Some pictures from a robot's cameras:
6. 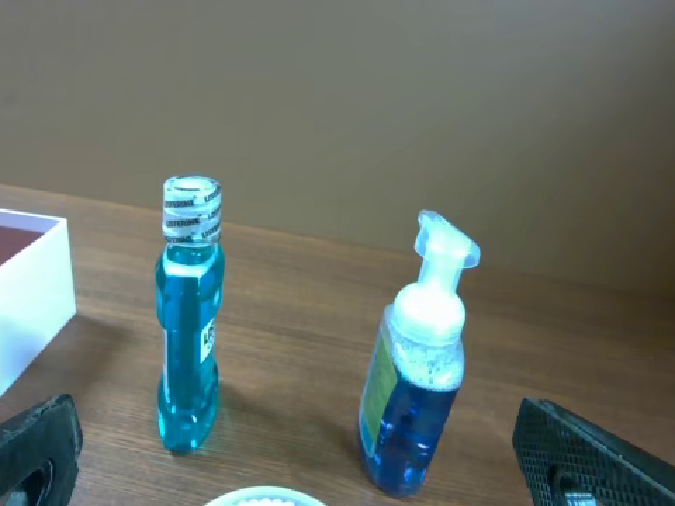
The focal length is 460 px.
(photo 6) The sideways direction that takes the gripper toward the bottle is left.
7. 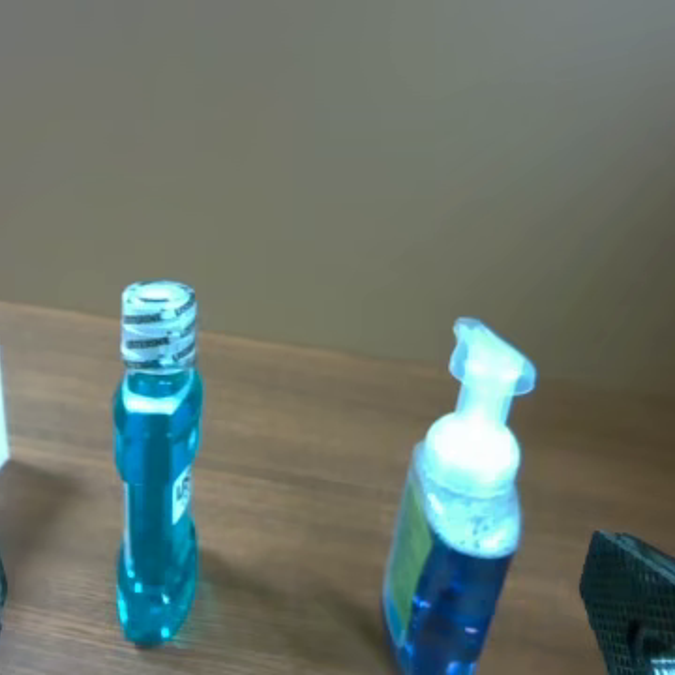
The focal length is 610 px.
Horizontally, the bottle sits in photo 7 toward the right.
